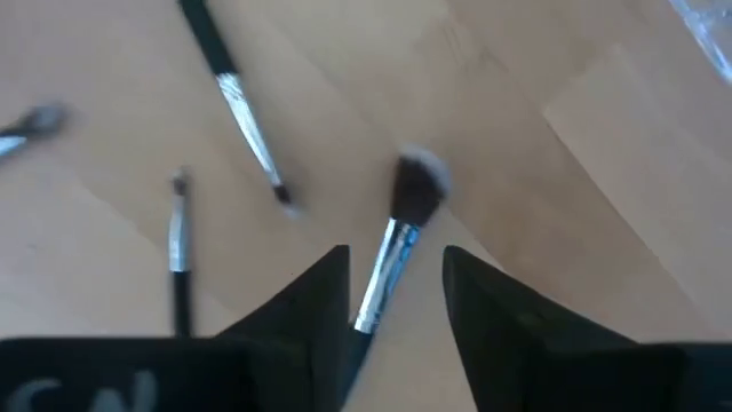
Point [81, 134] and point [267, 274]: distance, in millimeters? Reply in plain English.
Looks like 83 mm.

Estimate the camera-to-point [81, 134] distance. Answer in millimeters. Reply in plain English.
132 mm or so.

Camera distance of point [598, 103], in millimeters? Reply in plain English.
Looks like 128 mm.

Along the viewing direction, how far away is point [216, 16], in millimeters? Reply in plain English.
The camera is 123 mm from point [216, 16].

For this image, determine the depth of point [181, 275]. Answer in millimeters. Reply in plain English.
The depth is 142 mm.

